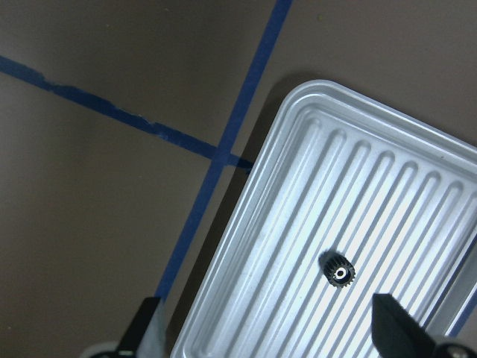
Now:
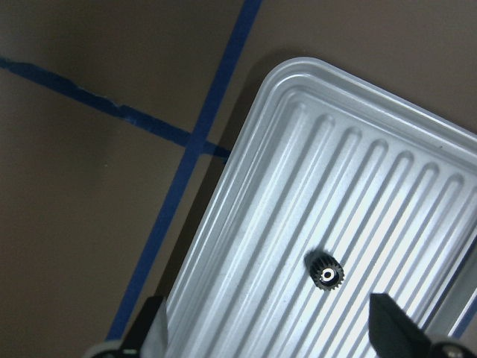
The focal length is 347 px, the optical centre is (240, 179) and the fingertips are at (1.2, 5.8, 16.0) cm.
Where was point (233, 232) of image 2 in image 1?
[254, 235]
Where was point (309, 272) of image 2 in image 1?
[323, 271]
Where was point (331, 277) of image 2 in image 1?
[343, 275]
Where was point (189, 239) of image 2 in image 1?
[215, 241]
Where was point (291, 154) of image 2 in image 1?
[307, 165]
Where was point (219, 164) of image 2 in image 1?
[242, 174]
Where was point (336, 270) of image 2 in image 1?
[348, 269]
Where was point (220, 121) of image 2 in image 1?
[243, 136]
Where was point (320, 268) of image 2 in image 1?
[334, 267]
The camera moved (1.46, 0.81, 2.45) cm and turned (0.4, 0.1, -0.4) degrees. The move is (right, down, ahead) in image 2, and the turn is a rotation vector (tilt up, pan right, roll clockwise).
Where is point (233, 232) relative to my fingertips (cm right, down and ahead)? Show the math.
In image 1: (254, 235)
Lens distortion: small
Without the rotation = (254, 235) rotated by (-0.4, -0.1, 0.4) degrees = (253, 238)
Disparity in x = 253 - 233 = 20 px
Pixels from centre = 253 - 240 = 13 px
Depth = (focal length × move right - pixels from centre × move ahead) / disparity = (347 × 1.46 - 13 × 2.45) / 20 = (506.62 - 31.85) / 20 = 474.77 / 20 = 23.7 cm
Right of the camera = (x - centre x) × depth / focal length = (233 - 240) × 23.7 / 347 = -0.5 cm
Down from the camera = (y - centre y) × depth / focal length = (232 - 179) × 23.7 / 347 = 3.6 cm
From the fingertips = (right, down, depth) - fingertips = (-0.5, 3.6, 23.7) - (1.2, 5.8, 16.0) = (-1.7, -2.2, 7.7) cm
If I closed now, would that point be between the fingertips? no
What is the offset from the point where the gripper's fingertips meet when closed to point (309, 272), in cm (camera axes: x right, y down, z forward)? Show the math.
In image 1: (323, 271)
Lens distortion: small
Without the rotation = (323, 271) rotated by (-0.4, -0.1, 0.4) degrees = (322, 274)
Disparity in x = 322 - 309 = 13 px
Pixels from centre = 322 - 240 = 82 px
Depth = (focal length × move right - pixels from centre × move ahead) / disparity = (347 × 1.46 - 82 × 2.45) / 13 = (506.62 - 200.9) / 13 = 305.72 / 13 = 23.5 cm
Right of the camera = (x - centre x) × depth / focal length = (309 - 240) × 23.5 / 347 = 4.7 cm
Down from the camera = (y - centre y) × depth / focal length = (272 - 179) × 23.5 / 347 = 6.3 cm
From the fingertips = (right, down, depth) - fingertips = (4.7, 6.3, 23.5) - (1.2, 5.8, 16.0) = (3.5, 0.5, 7.5) cm
If I closed now, would that point be between the fingertips? no
